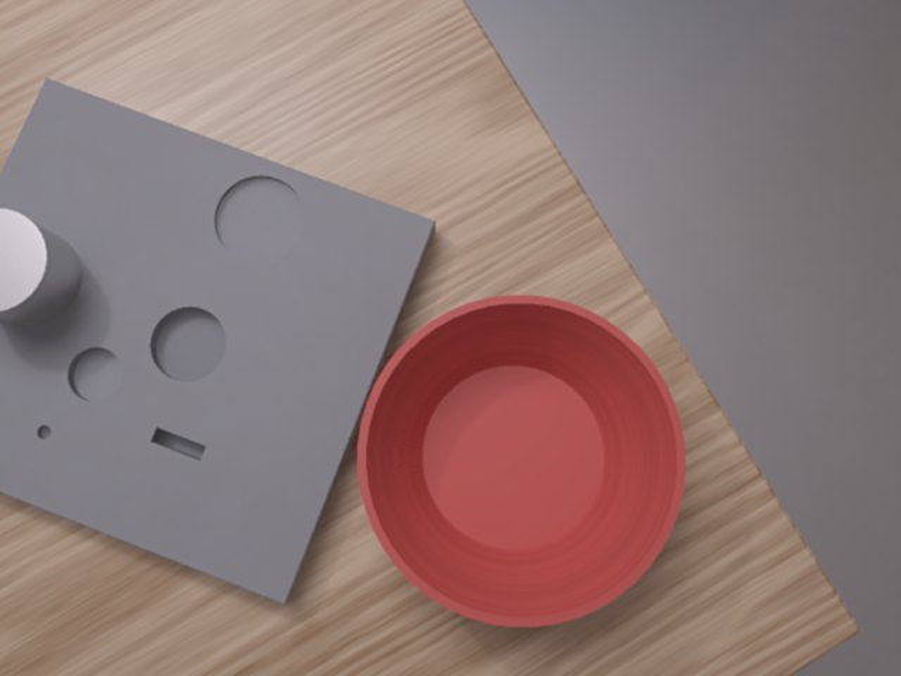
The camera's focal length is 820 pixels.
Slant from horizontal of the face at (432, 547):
62°
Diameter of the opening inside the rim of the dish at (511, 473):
116 millimetres
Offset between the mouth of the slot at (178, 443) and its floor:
10 millimetres
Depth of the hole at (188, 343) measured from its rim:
7 millimetres
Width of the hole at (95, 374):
22 millimetres
